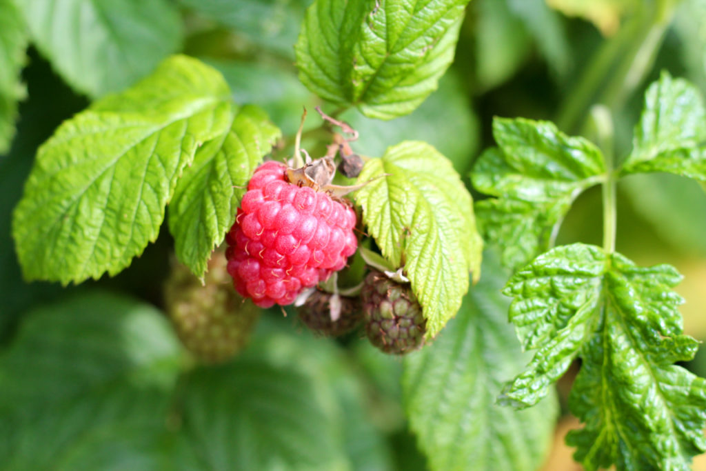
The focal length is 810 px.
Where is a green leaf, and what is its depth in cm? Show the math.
Pixel: (116, 172)
Edge pixels: (25, 276), (209, 68)
Size in pixels = √((209 − 25)² + (276 − 68)²) = 278 px
Real size ≈ 4.1 cm
Depth = focal length × real size ÷ size in pixels = 810 × 4.1 ÷ 278 = 11.9 cm
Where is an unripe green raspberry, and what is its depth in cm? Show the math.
Pixel: (209, 312)
Edge pixels: (180, 264), (232, 356)
Size in pixels = √((232 − 180)² + (356 − 264)²) = 106 px
Real size ≈ 2.1 cm
Depth = focal length × real size ÷ size in pixels = 810 × 2.1 ÷ 106 = 16.0 cm
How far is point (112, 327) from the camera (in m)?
0.19
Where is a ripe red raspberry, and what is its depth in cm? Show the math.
Pixel: (287, 238)
Edge pixels: (251, 297), (314, 189)
Size in pixels = √((314 − 251)² + (297 − 189)²) = 125 px
Real size ≈ 1.7 cm
Depth = focal length × real size ÷ size in pixels = 810 × 1.7 ÷ 125 = 11.0 cm
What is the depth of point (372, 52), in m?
0.12
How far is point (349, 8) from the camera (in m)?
0.12
